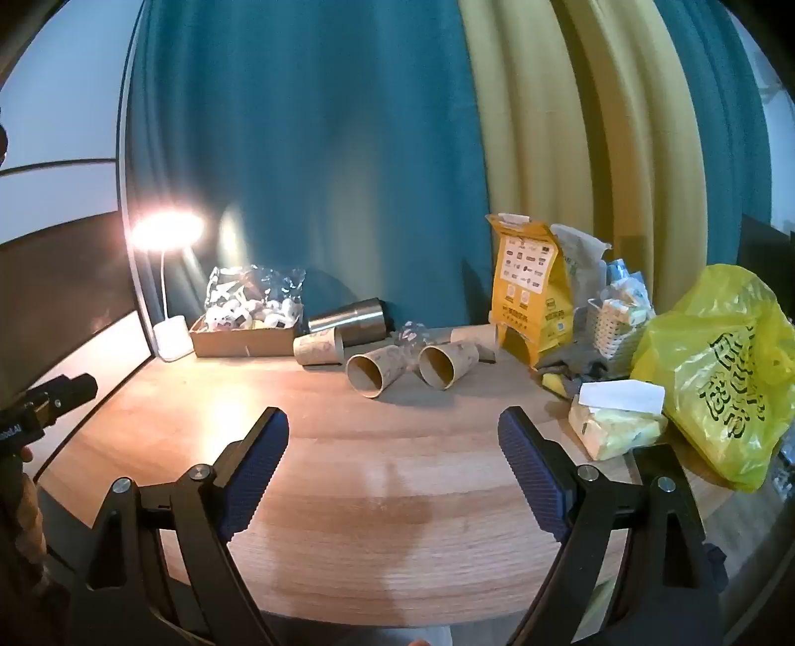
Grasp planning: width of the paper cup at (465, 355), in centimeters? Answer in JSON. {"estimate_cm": 9.6}
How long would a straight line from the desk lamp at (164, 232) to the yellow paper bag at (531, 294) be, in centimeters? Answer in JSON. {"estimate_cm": 71.8}
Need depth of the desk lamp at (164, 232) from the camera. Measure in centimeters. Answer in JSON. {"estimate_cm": 48.2}
